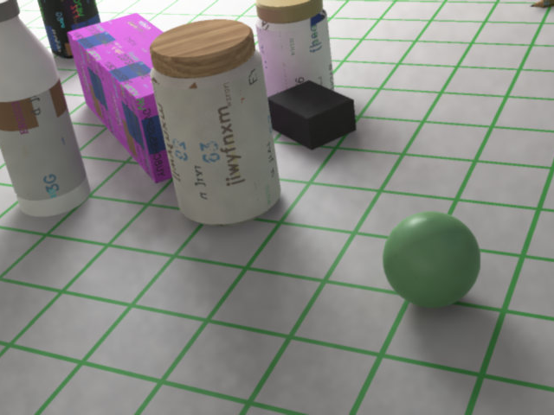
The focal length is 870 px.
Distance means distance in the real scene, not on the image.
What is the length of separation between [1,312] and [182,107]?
0.596 feet

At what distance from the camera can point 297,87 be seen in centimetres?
74.3

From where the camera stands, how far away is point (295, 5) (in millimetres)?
723

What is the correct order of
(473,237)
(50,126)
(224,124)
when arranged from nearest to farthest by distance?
(473,237)
(224,124)
(50,126)

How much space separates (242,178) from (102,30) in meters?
0.279

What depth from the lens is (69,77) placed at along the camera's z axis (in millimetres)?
913

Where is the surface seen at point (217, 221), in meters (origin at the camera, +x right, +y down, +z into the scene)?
(-0.042, 0.010, 0.616)

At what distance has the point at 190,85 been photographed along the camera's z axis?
0.562 metres

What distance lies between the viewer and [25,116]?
62.5 centimetres

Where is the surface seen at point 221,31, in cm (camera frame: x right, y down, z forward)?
(-3.8, -12.0, 58.7)

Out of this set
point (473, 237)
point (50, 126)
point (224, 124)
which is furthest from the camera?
point (50, 126)

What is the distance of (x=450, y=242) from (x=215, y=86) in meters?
0.184

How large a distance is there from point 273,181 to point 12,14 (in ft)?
0.718

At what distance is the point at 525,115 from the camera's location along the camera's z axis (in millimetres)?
709

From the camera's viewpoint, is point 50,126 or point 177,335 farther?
point 50,126

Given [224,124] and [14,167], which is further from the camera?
[14,167]

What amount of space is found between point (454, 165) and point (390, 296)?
0.164m

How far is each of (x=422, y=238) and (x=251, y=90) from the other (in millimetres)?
164

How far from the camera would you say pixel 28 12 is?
112.8 centimetres

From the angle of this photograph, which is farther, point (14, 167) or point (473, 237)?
point (14, 167)

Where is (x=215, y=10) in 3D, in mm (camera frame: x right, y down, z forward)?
(-73, -235, 1033)

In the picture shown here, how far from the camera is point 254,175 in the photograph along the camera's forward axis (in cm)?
60.5

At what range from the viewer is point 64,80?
0.906 meters
